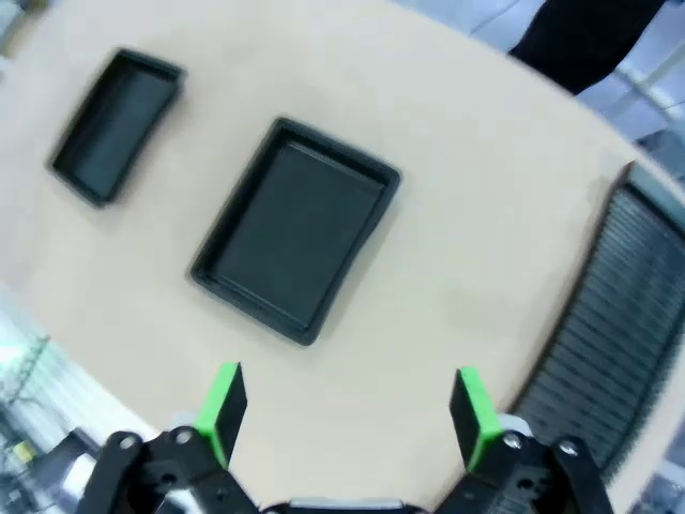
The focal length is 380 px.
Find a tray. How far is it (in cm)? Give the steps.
Pixel: (310, 198)
Edge pixels: (248, 313), (340, 143)
Size in pixels = sqrt((340 - 248)^2 + (313 - 143)^2) = 193 px
Actual size: about 18.4 cm
Depth = focal length * actual size / size in pixels = 380 * 18.4 / 193 = 36.2 cm
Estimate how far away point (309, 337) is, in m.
0.341
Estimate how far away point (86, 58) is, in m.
0.421
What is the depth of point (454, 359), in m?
0.362
